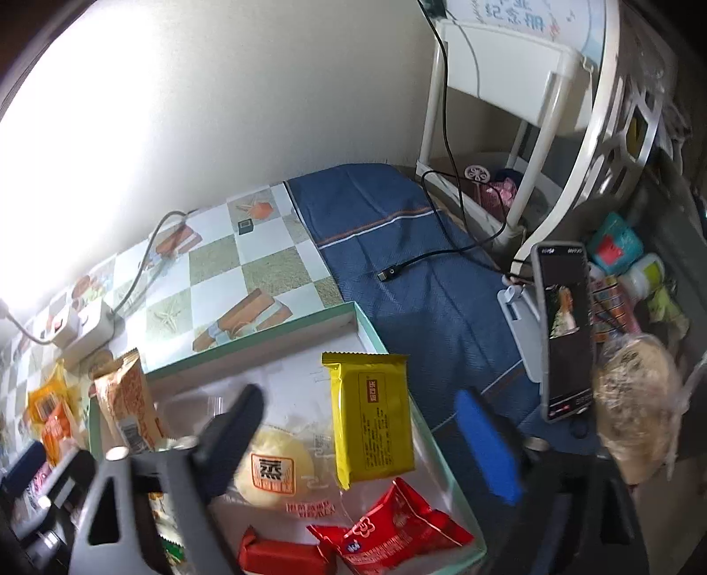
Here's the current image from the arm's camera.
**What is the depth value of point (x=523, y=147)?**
19.1 inches.

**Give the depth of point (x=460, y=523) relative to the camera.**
5.7 inches.

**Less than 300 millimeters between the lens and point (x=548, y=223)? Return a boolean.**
True

